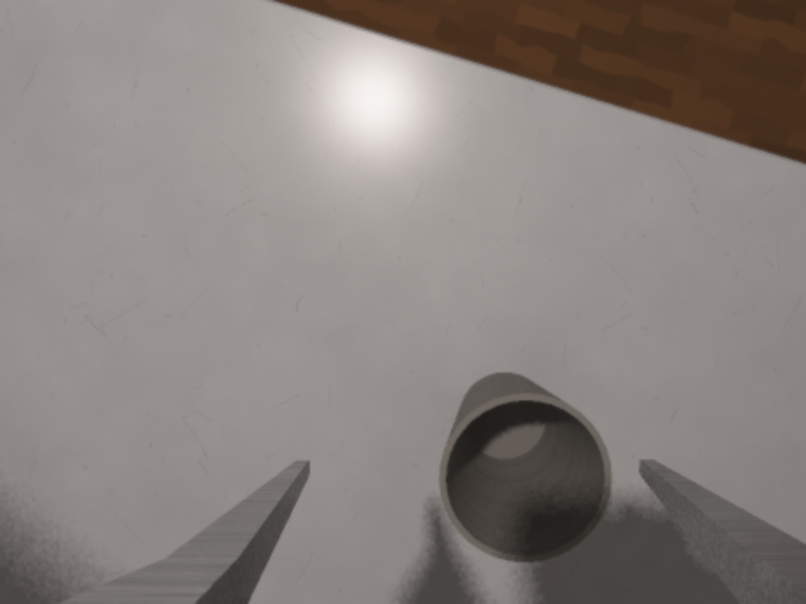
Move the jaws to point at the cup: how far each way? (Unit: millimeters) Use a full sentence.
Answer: To center the cup on the tool axis, the gripper moves 38mm to the right and 67mm down.
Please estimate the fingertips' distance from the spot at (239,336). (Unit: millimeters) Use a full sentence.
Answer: The separation between the fingertips and the spot at (239,336) measures 240mm.
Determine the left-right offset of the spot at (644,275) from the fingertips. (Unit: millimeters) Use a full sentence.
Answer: Compared with the fingertips, the spot at (644,275) sits off to the side by 111mm to the right.
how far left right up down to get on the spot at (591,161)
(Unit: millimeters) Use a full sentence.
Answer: To point right at the spot at (591,161), I need to shift 79mm to the right and 105mm up.
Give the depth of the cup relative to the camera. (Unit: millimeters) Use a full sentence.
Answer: Relative to the camera, the cup sits at a depth of 348mm.
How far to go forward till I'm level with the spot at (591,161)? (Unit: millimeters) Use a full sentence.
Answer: The forward distance from the fingertips along the gripper's pointing direction to the spot at (591,161) is 201mm.
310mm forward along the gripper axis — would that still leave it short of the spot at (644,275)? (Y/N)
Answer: N.
